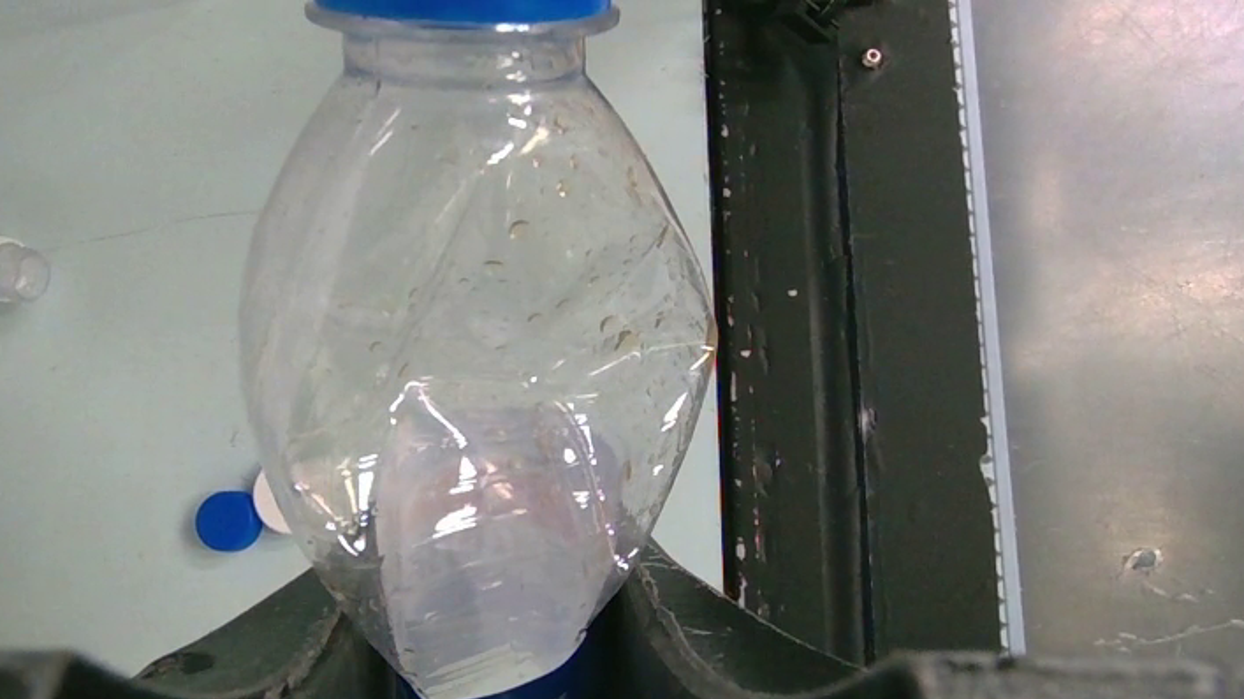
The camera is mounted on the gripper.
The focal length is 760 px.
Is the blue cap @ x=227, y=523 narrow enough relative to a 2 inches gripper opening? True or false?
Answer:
true
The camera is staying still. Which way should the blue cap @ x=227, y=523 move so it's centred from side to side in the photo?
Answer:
right
